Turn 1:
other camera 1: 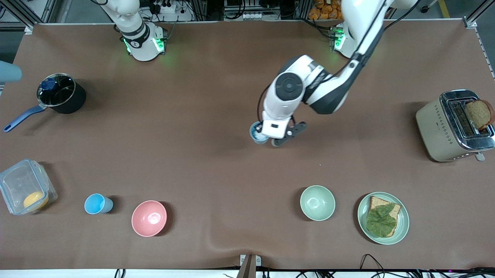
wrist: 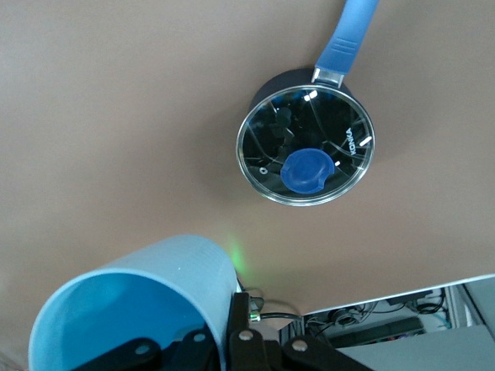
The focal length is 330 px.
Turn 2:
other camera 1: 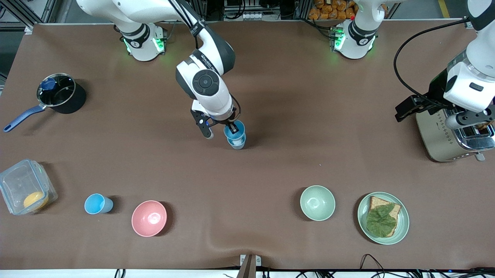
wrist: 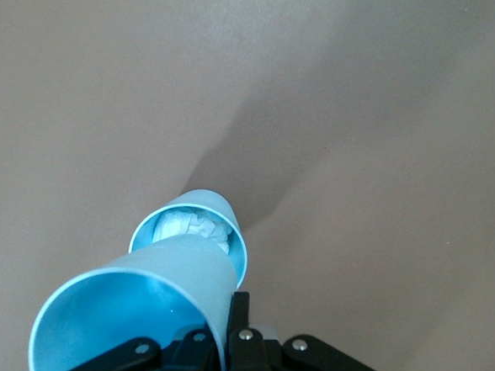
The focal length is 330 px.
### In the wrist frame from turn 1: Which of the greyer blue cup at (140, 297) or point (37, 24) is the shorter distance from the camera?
The greyer blue cup at (140, 297)

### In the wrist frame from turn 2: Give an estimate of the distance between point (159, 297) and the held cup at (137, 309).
Approximately 0.017 m

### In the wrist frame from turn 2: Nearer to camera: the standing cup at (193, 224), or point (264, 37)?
The standing cup at (193, 224)

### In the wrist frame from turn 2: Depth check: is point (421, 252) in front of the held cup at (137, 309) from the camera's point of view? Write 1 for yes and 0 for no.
0

